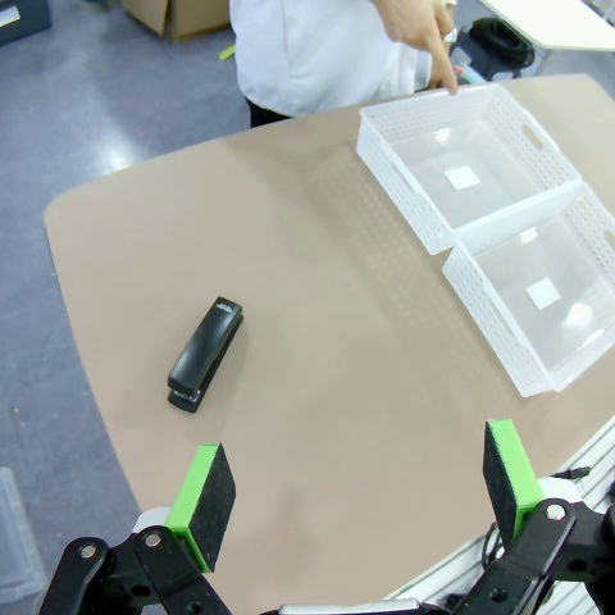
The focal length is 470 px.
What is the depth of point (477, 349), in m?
0.542
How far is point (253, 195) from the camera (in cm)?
58.0
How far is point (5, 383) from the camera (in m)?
1.277
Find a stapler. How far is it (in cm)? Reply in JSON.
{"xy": [205, 354], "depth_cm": 43.4}
